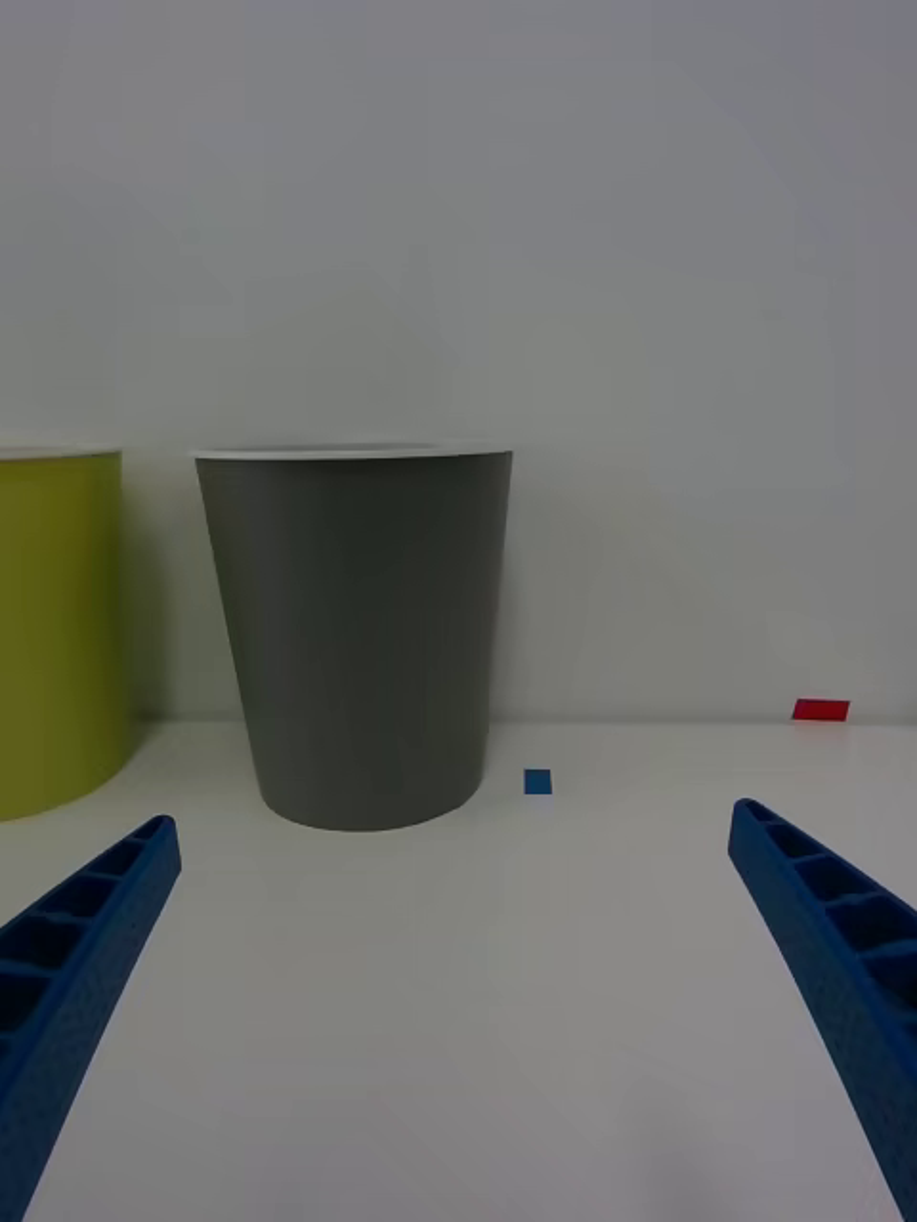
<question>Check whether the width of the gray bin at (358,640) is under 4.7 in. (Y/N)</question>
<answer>N.</answer>
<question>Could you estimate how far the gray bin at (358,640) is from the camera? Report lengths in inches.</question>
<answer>16.3</answer>
